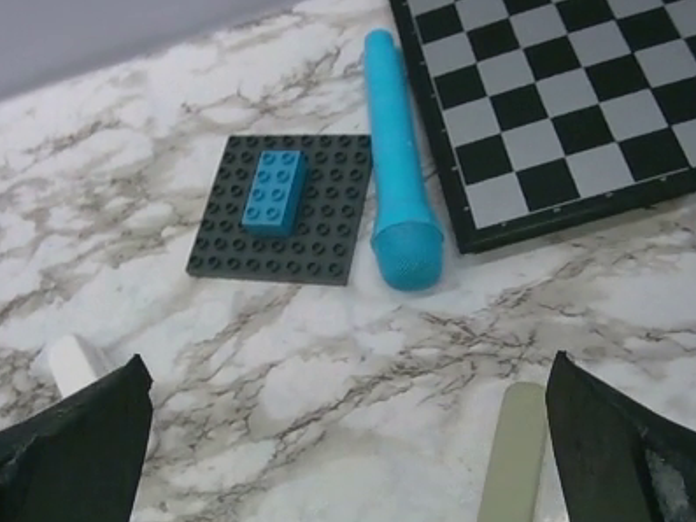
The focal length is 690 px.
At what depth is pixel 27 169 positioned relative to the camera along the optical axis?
642 millimetres

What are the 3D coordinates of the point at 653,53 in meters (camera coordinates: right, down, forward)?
(0.220, -0.150, 0.492)

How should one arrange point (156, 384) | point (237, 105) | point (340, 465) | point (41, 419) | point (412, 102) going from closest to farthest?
point (41, 419)
point (340, 465)
point (156, 384)
point (412, 102)
point (237, 105)

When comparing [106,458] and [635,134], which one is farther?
[635,134]

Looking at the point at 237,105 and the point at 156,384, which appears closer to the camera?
the point at 156,384

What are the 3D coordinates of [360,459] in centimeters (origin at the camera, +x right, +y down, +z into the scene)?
(0.8, 12.6, 43.1)

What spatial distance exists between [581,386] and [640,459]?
3.1 cm

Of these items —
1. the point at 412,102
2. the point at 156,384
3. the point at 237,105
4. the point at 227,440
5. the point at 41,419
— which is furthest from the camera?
the point at 237,105

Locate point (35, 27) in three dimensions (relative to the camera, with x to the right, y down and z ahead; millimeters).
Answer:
(-282, -212, 642)

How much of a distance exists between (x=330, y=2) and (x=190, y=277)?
0.289 m

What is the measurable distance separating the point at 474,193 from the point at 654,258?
126mm

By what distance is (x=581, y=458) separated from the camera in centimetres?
12.3

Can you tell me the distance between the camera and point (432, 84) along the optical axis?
53.4cm

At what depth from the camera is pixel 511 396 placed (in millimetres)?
386

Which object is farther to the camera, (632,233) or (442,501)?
(632,233)

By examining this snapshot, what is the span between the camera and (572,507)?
0.128 m

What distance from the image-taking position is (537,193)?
464 millimetres

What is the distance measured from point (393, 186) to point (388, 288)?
0.232 feet

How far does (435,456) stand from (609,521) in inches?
12.65

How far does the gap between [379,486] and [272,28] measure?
42.5 centimetres

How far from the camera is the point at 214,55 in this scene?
2.122ft

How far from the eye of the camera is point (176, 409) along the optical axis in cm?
48.4

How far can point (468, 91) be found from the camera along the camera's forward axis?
52.1 centimetres
